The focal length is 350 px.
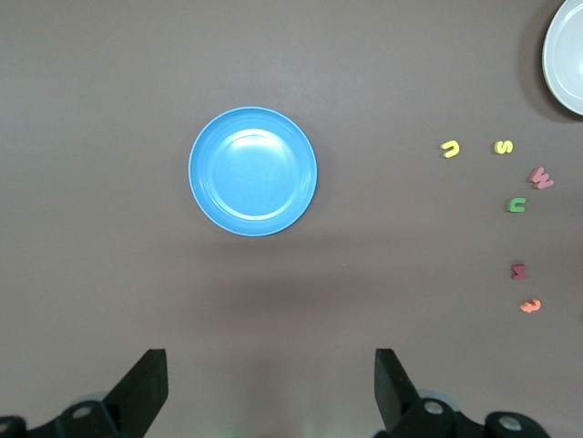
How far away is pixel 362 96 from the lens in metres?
0.55

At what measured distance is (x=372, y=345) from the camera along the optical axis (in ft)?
2.04

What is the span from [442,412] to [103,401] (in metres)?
0.11

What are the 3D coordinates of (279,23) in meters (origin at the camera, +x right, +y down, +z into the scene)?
(-0.023, -0.298, 0.525)

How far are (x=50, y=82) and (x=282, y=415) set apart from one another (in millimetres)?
683

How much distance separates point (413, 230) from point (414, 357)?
0.23 meters

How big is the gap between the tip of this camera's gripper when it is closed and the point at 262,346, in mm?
487

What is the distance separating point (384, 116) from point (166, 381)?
50.3 centimetres

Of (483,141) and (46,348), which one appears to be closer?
(483,141)

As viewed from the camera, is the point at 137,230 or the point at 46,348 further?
the point at 46,348

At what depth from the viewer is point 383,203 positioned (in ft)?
1.89

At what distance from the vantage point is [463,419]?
105 mm

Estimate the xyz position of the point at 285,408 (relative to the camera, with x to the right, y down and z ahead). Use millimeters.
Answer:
(-16, 341, 647)

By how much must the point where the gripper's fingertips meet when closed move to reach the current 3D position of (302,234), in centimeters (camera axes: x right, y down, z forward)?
(2.4, -4.2, 42.2)

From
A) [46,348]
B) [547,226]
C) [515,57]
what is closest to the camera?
[515,57]

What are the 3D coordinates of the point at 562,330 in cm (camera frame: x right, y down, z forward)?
(47.4, 19.0, 61.8)

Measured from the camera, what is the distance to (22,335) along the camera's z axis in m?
0.62

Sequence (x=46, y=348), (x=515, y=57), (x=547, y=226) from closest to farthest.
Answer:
1. (x=515, y=57)
2. (x=547, y=226)
3. (x=46, y=348)

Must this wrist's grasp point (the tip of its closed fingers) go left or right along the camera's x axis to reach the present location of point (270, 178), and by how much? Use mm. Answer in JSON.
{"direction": "left", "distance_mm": 28}

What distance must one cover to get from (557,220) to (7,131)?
90.3cm

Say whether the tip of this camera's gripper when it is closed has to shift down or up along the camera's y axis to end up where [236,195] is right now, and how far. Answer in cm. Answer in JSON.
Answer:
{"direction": "up", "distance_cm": 10.6}

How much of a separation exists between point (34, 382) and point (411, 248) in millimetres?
715

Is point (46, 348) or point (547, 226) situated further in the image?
point (46, 348)

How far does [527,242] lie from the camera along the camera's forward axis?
58.9cm

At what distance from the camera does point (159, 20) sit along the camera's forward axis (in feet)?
1.72

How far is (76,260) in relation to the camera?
0.59 meters

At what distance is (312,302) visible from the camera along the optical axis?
0.61 meters
